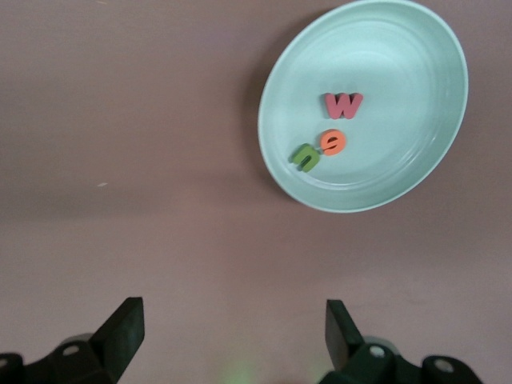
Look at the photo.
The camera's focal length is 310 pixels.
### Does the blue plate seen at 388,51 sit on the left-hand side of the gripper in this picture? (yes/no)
No.

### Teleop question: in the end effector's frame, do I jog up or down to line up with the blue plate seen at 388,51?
up

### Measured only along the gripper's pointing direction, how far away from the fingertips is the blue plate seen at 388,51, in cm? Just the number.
13.4

